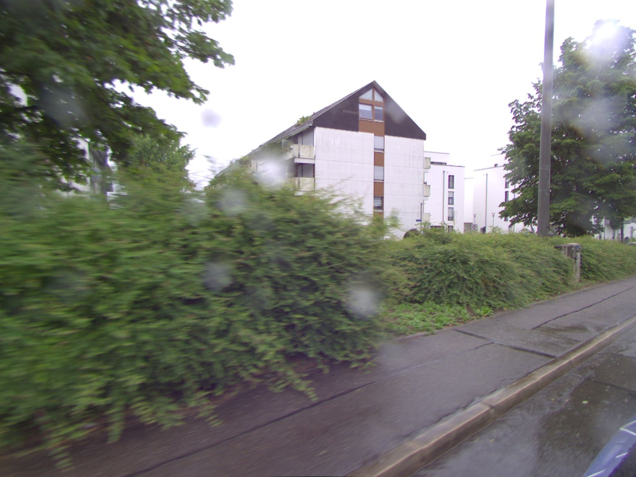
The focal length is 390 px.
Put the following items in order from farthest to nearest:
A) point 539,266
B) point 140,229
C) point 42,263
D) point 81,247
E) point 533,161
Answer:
point 533,161, point 539,266, point 140,229, point 81,247, point 42,263

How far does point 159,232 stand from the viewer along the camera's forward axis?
10.6ft

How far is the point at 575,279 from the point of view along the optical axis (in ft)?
36.4

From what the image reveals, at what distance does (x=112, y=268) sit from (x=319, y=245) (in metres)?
1.88

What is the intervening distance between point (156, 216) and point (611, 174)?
2408 cm

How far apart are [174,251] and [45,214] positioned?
918mm

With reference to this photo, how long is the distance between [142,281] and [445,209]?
7489 cm

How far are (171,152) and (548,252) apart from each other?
5058cm

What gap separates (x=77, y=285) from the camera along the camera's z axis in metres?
2.81

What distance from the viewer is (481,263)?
24.3 feet

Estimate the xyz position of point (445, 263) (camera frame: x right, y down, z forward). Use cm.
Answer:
(237, 44, 737)

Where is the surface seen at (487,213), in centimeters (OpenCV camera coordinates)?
(3294, -475, 7682)

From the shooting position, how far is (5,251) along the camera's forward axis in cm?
250

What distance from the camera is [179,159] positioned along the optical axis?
53.8 metres

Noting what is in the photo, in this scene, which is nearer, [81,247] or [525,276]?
[81,247]

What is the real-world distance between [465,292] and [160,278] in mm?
5649

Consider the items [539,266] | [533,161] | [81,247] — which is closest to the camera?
[81,247]

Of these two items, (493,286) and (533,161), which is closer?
(493,286)

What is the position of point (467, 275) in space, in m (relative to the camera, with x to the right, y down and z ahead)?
(2.71, 0.65, 7.19)

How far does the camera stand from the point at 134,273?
2916mm

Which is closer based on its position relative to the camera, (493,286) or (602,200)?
(493,286)

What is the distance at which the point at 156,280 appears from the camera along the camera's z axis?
2912mm

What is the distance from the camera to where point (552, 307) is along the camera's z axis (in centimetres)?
741
